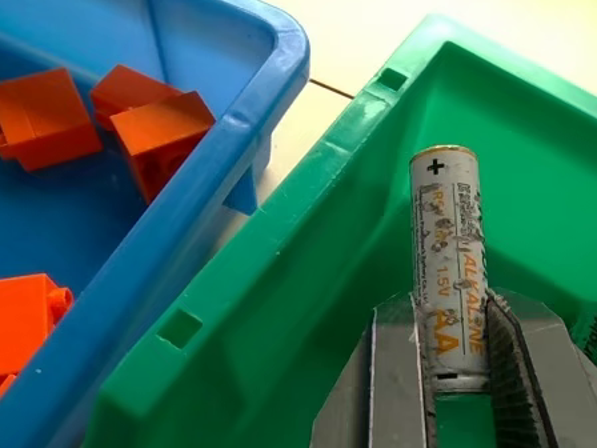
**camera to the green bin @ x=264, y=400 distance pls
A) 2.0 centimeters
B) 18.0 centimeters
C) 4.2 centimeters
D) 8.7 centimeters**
B) 18.0 centimeters

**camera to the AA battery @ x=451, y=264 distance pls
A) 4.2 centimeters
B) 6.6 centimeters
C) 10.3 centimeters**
C) 10.3 centimeters

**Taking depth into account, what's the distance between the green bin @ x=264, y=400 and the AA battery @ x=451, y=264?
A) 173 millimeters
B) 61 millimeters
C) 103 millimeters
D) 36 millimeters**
C) 103 millimeters

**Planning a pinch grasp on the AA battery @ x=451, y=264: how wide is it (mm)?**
14 millimeters

